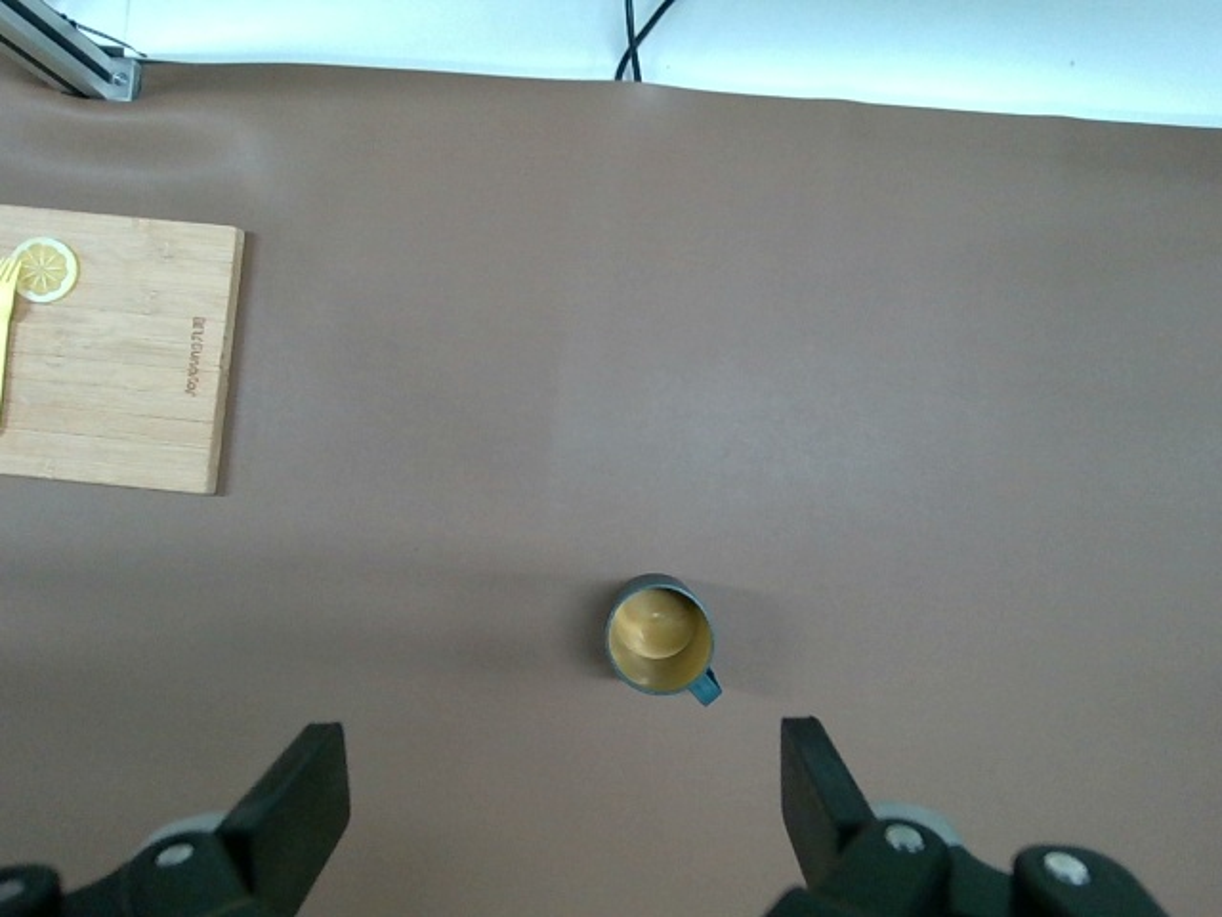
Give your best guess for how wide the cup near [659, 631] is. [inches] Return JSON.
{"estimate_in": 3.5}
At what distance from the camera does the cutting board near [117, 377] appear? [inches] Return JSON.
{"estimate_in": 25.5}
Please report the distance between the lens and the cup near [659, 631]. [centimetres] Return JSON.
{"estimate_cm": 64.1}
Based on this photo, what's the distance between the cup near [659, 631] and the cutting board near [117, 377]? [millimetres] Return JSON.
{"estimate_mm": 527}
